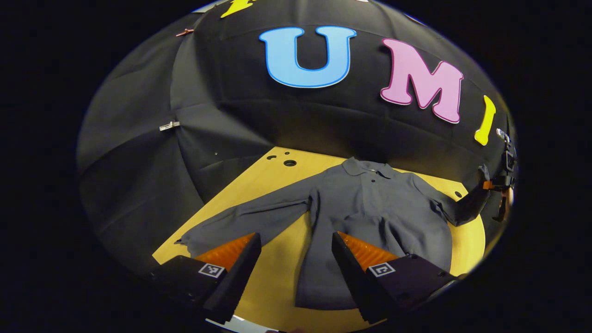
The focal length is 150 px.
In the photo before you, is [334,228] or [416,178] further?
[416,178]

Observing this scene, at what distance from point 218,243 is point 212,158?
54.6cm

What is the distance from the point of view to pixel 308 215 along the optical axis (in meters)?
0.37

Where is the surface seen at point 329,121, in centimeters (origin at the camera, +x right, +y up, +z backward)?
(12.9, 20.4, -52.5)

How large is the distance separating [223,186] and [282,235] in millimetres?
576

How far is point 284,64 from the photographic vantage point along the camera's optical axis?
39.0 centimetres

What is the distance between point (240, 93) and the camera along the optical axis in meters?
0.53

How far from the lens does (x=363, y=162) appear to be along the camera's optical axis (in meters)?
0.59

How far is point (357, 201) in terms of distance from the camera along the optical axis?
401 millimetres

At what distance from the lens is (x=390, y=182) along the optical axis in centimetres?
47.5

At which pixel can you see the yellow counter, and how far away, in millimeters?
[282, 278], 212 millimeters

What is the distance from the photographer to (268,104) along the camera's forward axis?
1.783ft

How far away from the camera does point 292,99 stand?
19.57 inches

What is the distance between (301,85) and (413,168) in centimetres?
62.2

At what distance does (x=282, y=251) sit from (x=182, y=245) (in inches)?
9.88

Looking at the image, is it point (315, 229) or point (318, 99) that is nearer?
point (315, 229)

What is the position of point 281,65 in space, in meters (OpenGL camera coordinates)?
(-0.045, 0.408, -0.396)

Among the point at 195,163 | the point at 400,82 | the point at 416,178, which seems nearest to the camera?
the point at 400,82
